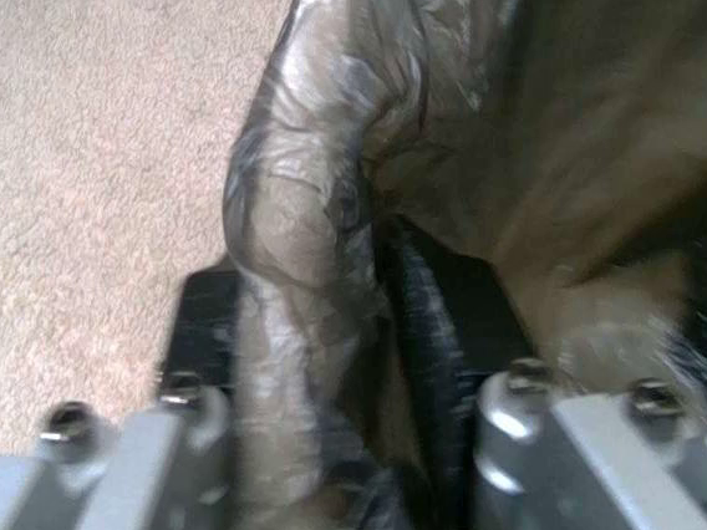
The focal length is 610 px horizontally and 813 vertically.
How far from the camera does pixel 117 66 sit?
0.424 meters

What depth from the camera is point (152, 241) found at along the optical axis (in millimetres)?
383

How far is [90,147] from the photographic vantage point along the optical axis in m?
0.405

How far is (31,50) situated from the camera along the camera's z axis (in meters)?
0.432

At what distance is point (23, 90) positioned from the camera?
1.382ft

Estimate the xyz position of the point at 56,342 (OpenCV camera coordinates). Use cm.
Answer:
(-18.4, 3.7, 36.3)

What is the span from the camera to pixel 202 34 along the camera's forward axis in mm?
428

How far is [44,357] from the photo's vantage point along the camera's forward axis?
14.15 inches

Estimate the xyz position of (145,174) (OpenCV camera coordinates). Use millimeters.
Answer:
(-140, -45, 397)

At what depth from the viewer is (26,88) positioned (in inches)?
16.57

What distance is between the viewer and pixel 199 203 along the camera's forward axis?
0.389 m
